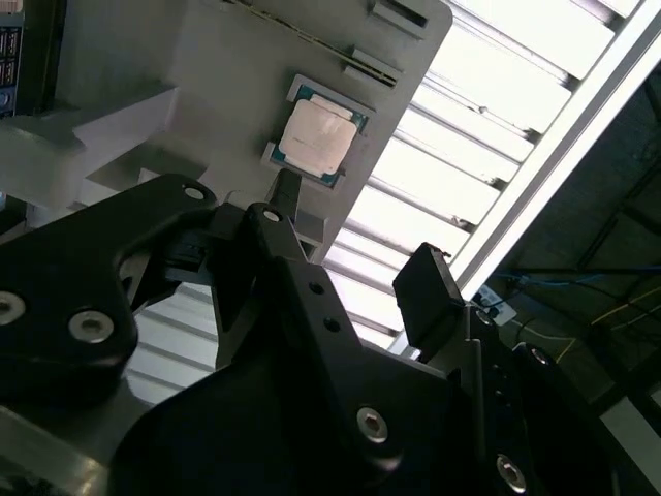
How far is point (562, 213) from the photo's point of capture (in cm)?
119.7

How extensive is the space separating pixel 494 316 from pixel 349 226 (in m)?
1.18

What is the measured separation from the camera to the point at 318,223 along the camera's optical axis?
11.92 inches

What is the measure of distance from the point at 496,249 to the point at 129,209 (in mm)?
302

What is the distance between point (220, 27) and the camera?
25.2 cm

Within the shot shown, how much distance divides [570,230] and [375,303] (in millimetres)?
1110

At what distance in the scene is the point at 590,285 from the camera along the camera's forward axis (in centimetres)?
129.7

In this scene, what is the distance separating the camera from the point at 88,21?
0.25 meters

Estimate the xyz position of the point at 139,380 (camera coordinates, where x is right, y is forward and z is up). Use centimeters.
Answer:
(-18.9, 40.6, -13.5)

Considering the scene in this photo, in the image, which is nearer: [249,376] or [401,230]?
[249,376]

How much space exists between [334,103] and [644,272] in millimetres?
1343

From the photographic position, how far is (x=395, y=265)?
34.0 centimetres

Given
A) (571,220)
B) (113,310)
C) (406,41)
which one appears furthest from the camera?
(571,220)

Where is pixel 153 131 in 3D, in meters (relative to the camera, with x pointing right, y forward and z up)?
(-0.112, 0.258, 0.073)

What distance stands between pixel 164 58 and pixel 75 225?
226mm

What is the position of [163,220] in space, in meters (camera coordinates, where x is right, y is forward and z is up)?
(-0.037, 0.090, 0.006)

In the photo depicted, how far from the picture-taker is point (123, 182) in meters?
0.30

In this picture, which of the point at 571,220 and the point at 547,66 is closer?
the point at 547,66

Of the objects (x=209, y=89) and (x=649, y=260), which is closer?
(x=209, y=89)

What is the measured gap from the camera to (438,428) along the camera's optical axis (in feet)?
0.25

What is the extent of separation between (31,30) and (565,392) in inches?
12.79

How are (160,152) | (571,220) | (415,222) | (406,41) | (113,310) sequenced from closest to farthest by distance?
(113,310) → (406,41) → (160,152) → (415,222) → (571,220)

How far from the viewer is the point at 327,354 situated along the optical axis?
0.230 ft
